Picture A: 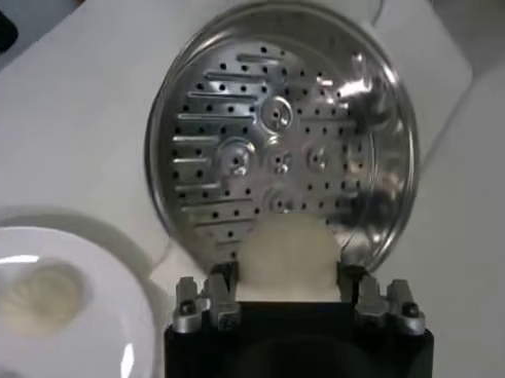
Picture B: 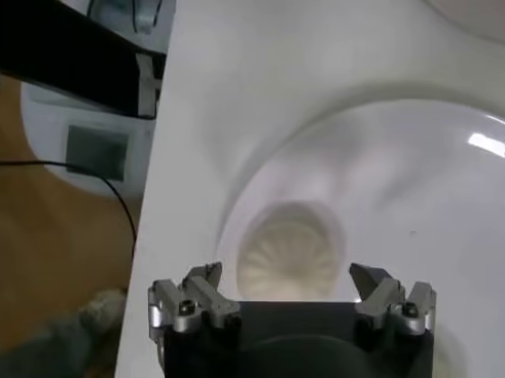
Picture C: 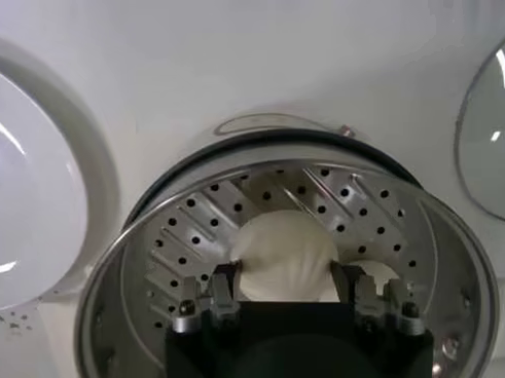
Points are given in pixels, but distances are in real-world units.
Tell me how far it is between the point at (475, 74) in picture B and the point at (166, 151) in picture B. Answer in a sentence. The estimated distance from the point at (166, 151) in picture B to the point at (475, 74) in picture B is 281 millimeters.
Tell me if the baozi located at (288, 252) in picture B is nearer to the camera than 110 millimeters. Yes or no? no
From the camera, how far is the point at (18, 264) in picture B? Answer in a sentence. Seen from the camera, the point at (18, 264) in picture B lies at a depth of 1149 millimeters.
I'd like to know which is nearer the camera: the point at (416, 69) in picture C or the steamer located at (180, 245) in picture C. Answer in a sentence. Of the point at (416, 69) in picture C and the steamer located at (180, 245) in picture C, the lower depth value goes to the steamer located at (180, 245) in picture C.
